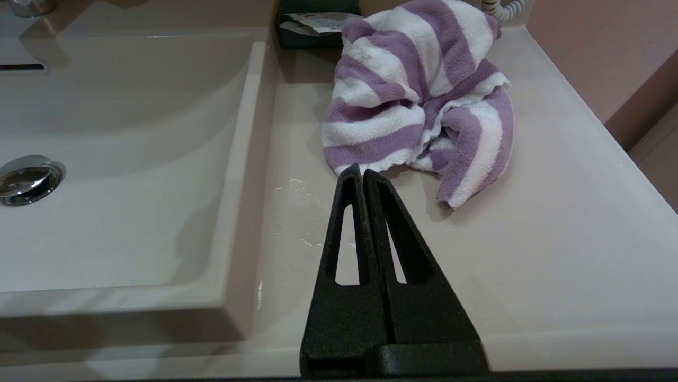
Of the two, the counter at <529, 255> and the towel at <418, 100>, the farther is the towel.
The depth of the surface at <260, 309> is 247 mm.
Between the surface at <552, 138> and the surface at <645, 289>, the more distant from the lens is the surface at <552, 138>.
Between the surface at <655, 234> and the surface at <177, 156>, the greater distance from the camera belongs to the surface at <177, 156>.
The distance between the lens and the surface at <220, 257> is 213 mm.
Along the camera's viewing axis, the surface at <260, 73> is 331 mm out.
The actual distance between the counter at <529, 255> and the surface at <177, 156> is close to 365 mm.
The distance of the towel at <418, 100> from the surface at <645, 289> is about 227 mm.
